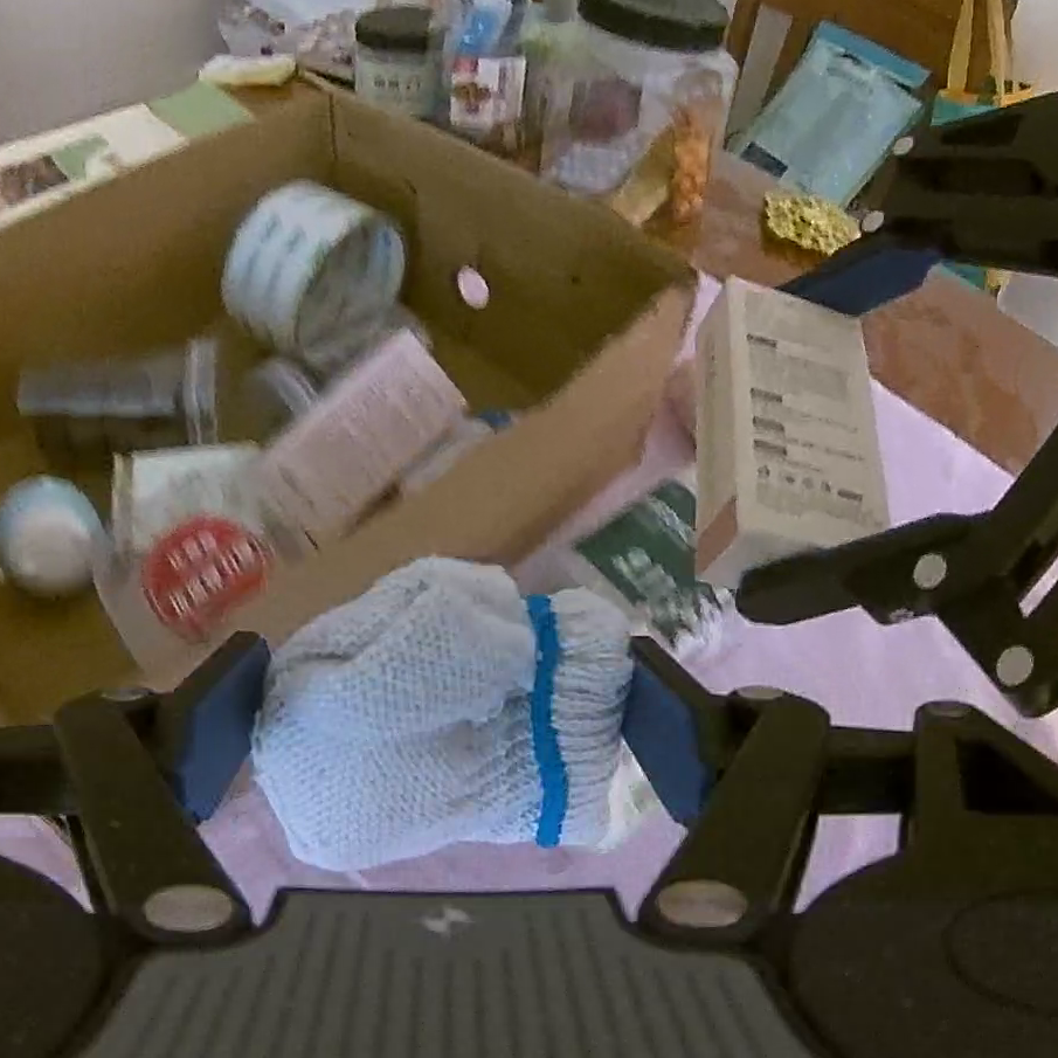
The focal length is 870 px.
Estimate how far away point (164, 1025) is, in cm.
4.4
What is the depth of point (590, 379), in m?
0.287
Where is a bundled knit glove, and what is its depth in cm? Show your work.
Location: (445, 728)
Edges: (253, 730), (629, 691)
Span in the image = sqrt((629 - 253)^2 + (730 - 691)^2) = 378 px
Physical span ≈ 5.8 cm
Distance from the camera = focal length * physical span / span in the image = 870 * 5.8 / 378 = 13.3 cm
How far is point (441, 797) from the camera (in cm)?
12.1
